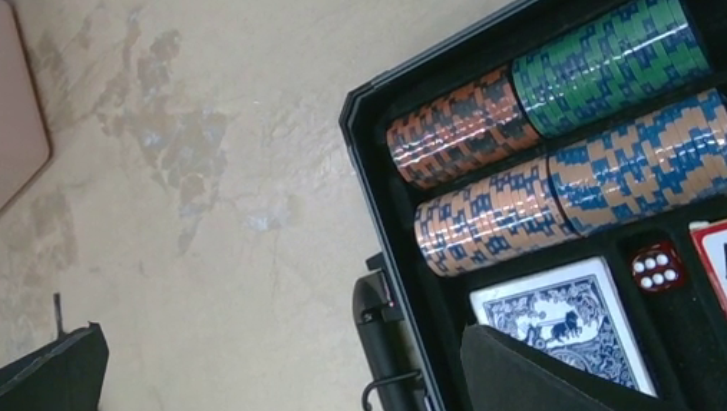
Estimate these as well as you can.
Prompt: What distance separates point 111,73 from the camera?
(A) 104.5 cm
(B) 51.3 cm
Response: B

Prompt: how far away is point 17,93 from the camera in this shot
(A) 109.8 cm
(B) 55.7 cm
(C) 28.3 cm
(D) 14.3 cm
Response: B

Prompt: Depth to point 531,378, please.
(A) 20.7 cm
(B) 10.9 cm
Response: B

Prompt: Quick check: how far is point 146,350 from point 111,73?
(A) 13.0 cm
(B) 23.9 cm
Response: B

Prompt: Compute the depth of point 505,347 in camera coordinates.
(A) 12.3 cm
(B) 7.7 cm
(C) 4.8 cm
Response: A

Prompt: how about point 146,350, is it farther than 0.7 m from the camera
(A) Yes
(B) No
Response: B

